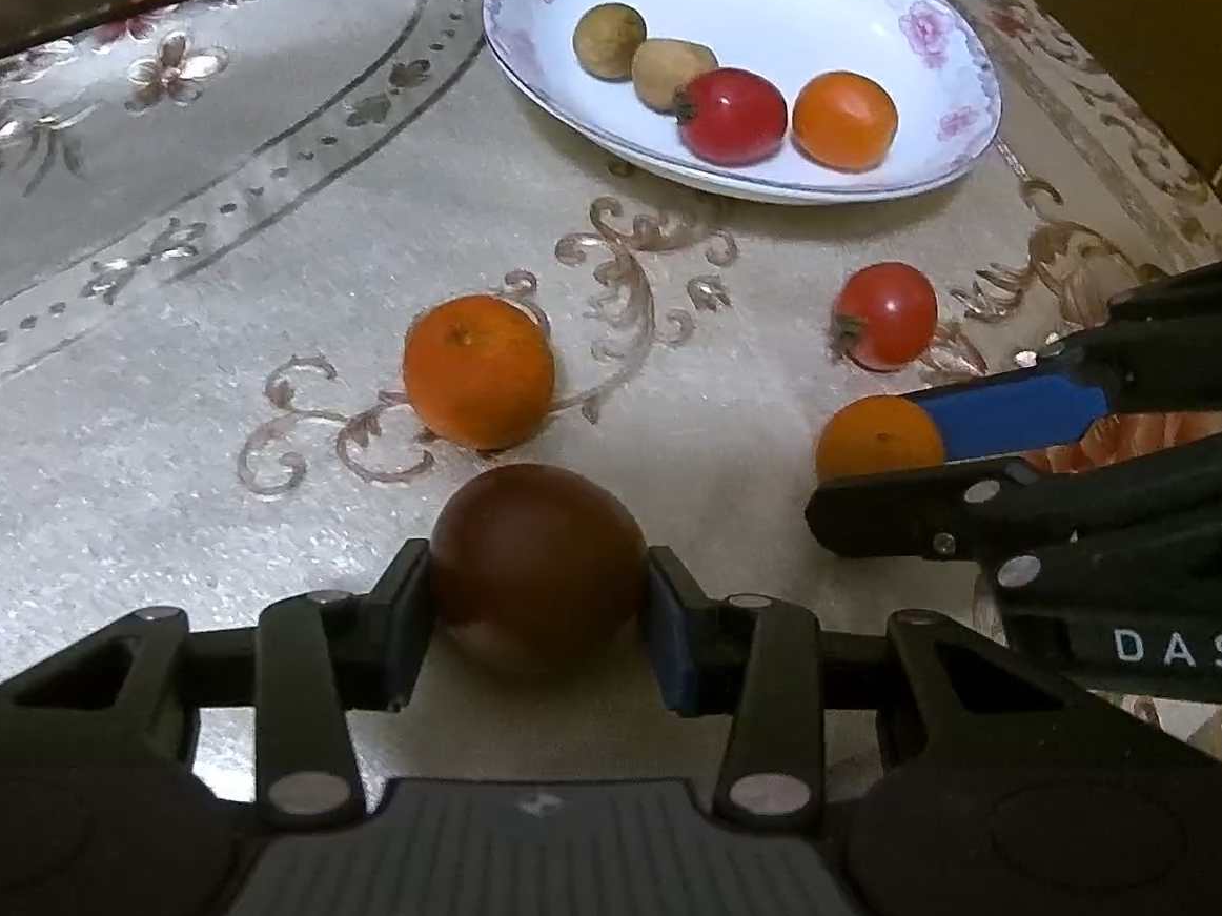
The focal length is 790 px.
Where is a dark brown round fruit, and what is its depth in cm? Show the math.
Pixel: (540, 562)
Edges: (431, 571), (645, 566)
Span in the image = √((645 − 431)² + (571 − 566)²) = 214 px
Actual span ≈ 3.7 cm
Depth = focal length × actual span ÷ span in the image = 790 × 3.7 ÷ 214 = 13.7 cm
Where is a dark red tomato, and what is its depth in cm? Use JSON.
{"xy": [732, 116], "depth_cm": 21.5}
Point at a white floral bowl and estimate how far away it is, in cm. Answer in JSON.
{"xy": [791, 2], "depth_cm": 28.1}
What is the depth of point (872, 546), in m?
0.147
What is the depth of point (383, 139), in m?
0.244
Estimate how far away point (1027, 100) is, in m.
0.272
